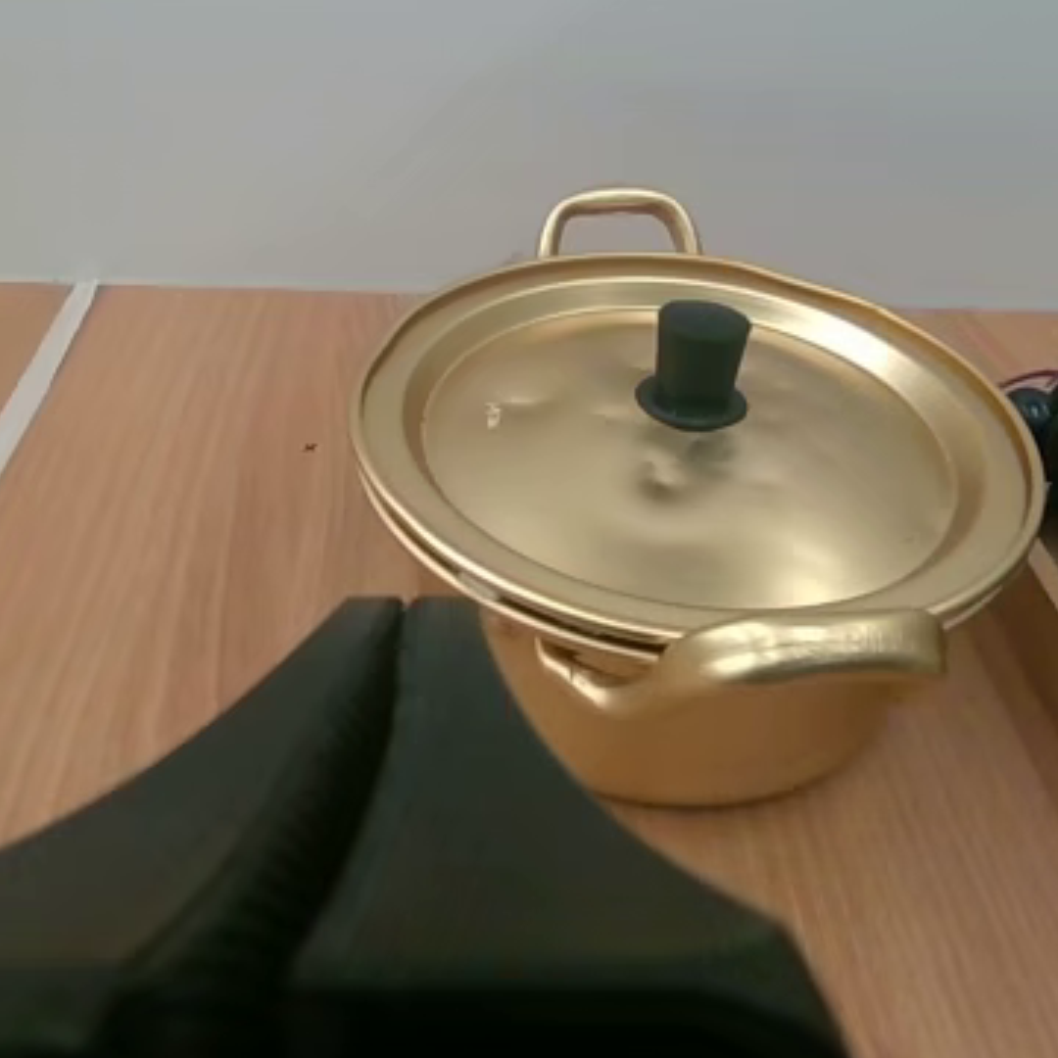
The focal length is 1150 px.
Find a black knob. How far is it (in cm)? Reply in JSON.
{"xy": [692, 395], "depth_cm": 27.3}
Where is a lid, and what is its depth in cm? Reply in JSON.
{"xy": [639, 448], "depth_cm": 26.9}
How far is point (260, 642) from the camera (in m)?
0.311
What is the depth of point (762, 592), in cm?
23.6
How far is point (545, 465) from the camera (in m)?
0.267
